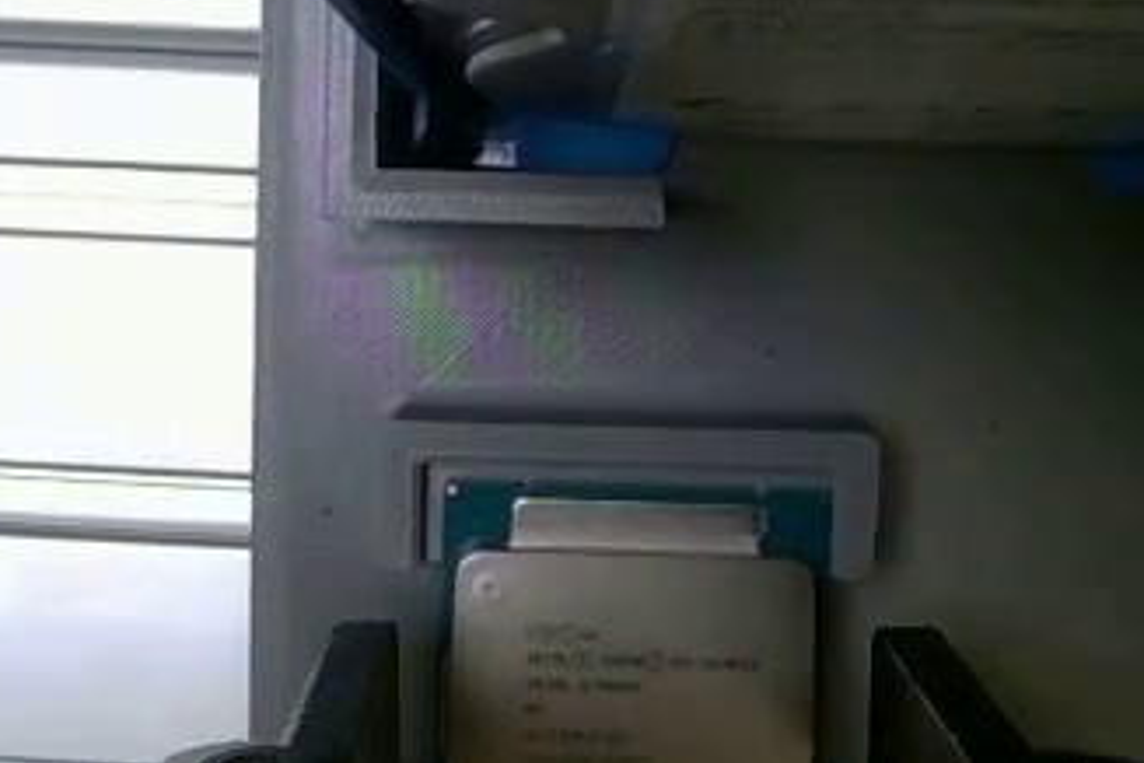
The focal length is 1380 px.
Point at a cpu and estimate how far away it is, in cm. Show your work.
Location: (631, 712)
Edge pixels: (442, 703), (813, 703)
Size in pixels = 813 - 442 = 371 px
Physical size: about 4.1 cm
Depth = focal length * physical size / size in pixels = 1380 * 4.1 / 371 = 15.3 cm
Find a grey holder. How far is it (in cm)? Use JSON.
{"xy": [848, 460], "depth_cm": 15.5}
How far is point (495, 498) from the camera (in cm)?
15.7
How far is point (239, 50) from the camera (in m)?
0.172
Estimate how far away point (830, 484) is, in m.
0.155
